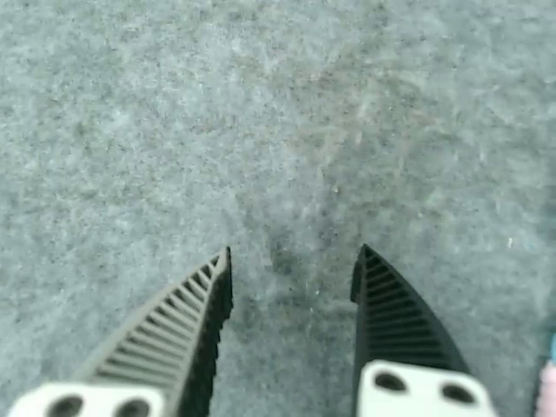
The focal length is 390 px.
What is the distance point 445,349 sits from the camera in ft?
0.286

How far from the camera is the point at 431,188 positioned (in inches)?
5.80

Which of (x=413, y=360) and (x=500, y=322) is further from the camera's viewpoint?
(x=500, y=322)

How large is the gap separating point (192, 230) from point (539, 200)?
12.9 centimetres

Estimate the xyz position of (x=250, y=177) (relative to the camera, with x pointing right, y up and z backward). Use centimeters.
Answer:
(-0.9, 1.5, -14.9)

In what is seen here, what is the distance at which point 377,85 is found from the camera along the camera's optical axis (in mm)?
156

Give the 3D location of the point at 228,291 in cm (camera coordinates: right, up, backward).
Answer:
(-1.5, -2.4, -12.5)

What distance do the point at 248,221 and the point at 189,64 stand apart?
2.73 inches

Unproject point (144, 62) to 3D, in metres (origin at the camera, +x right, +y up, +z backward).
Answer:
(-0.053, 0.062, -0.159)

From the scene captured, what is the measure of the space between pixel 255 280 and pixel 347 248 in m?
0.035

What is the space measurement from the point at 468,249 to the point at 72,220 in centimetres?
14.6

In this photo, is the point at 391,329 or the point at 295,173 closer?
the point at 391,329

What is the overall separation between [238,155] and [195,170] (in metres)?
0.017

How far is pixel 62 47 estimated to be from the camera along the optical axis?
0.161 meters

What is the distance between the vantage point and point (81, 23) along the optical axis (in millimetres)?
163

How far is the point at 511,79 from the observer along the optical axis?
155mm

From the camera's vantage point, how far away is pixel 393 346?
90 mm

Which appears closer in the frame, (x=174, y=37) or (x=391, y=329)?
(x=391, y=329)

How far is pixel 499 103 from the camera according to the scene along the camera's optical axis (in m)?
0.153

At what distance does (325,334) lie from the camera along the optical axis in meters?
0.138
